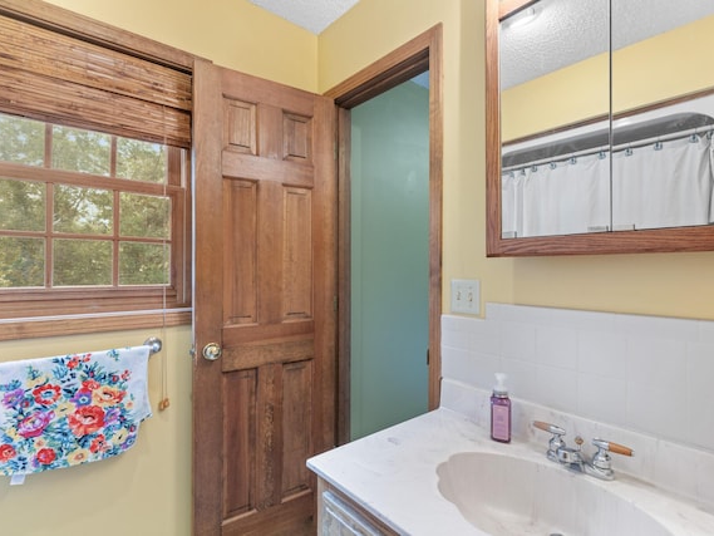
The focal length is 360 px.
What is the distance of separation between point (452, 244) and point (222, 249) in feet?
2.95

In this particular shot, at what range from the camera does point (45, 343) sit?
1.25 metres

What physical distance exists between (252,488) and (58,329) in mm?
962

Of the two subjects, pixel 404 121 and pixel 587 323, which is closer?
pixel 587 323

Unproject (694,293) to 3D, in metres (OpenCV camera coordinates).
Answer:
(0.72, 0.05, 0.73)

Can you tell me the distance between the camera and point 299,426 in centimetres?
165

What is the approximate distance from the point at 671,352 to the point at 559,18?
0.87m

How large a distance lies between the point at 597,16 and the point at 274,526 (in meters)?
2.10

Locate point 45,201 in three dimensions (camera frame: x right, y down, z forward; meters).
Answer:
(-1.07, -0.23, 1.29)

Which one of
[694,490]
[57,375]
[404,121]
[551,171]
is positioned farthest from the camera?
[404,121]

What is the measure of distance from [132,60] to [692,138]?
1.74 metres

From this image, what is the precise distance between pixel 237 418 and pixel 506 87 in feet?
5.11

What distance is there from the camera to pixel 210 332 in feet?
4.67

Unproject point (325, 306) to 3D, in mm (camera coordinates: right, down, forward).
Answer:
(-145, 186, 1715)

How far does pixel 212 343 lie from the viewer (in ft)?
4.68

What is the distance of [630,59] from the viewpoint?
0.79 m

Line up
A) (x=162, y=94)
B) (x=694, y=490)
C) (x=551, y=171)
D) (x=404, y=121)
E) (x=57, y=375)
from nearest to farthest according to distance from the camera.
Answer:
(x=694, y=490), (x=551, y=171), (x=57, y=375), (x=162, y=94), (x=404, y=121)

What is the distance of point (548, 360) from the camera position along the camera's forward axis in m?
0.95

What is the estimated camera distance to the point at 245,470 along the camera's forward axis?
1522 millimetres

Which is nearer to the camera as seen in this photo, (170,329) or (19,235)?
(19,235)

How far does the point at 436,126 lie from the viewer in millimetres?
1267

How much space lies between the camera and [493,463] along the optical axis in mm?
903

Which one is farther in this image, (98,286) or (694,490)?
(98,286)
